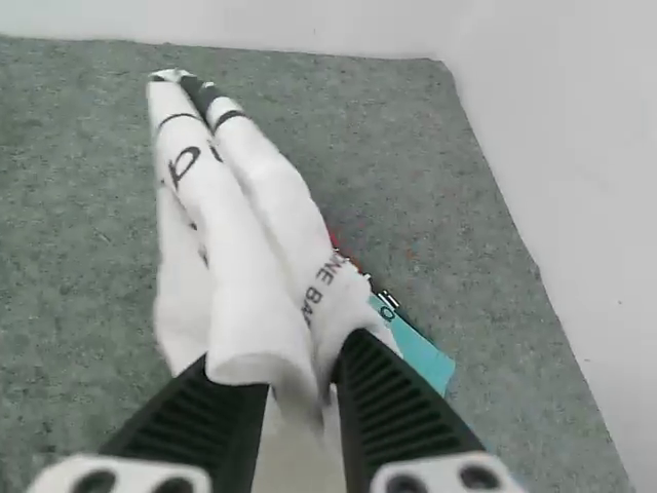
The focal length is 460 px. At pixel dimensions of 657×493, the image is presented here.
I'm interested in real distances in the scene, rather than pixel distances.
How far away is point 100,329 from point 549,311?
0.440m

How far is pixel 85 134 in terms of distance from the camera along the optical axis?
405mm

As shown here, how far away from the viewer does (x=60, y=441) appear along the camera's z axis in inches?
12.17

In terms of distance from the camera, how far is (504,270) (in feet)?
1.671

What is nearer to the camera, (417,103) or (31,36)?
(31,36)

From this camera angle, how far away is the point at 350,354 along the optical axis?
11.6cm

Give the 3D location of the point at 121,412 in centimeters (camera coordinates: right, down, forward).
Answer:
(-15.4, 11.7, 32.9)

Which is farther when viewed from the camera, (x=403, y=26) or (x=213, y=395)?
(x=403, y=26)

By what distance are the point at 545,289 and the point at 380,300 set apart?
0.817 feet

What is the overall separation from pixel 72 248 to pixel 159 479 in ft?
1.134

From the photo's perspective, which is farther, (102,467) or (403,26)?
(403,26)

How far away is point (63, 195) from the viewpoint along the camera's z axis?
0.377 metres

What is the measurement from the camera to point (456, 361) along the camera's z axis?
442 mm

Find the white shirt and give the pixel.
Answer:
(247, 258)

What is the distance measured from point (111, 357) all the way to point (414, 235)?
30.1 cm

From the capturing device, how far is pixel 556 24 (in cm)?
48.3

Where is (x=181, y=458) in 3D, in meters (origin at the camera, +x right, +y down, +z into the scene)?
(-0.027, 0.036, 0.079)

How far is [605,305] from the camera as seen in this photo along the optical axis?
471mm
